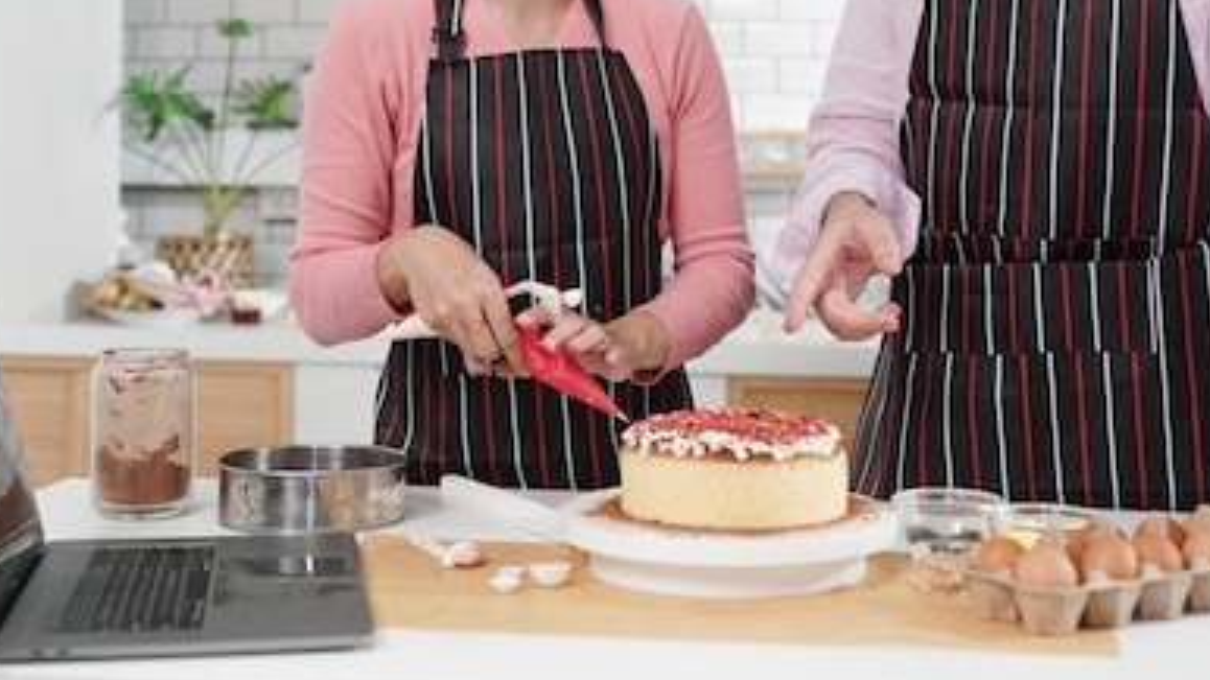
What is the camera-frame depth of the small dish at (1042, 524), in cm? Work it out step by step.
Edge pixels: (996, 526), (1090, 526)
Physical span across the line of sight ≈ 8.1 cm
Span in pixels = 1090 - 996 = 94 px
Focal length ≈ 1920 px
Distance from the camera = focal length · physical span / span in pixels = 1920 · 8.1 / 94 = 165.4 cm
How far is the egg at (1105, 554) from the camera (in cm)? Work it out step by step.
Edge pixels: (1078, 555), (1138, 555)
Physical span across the line of sight ≈ 4.6 cm
Span in pixels = 1138 - 1078 = 60 px
Distance from the camera = focal length · physical span / span in pixels = 1920 · 4.6 / 60 = 147.2 cm
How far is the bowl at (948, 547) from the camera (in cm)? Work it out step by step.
Edge pixels: (892, 506), (1005, 506)
Physical span across the line of sight ≈ 9.9 cm
Span in pixels = 1005 - 892 = 113 px
Distance from the camera = focal length · physical span / span in pixels = 1920 · 9.9 / 113 = 168.2 cm
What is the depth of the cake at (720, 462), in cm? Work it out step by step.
Edge pixels: (620, 469), (848, 469)
Physical span across the line of sight ≈ 19.9 cm
Span in pixels = 848 - 620 = 228 px
Distance from the camera = focal length · physical span / span in pixels = 1920 · 19.9 / 228 = 167.6 cm
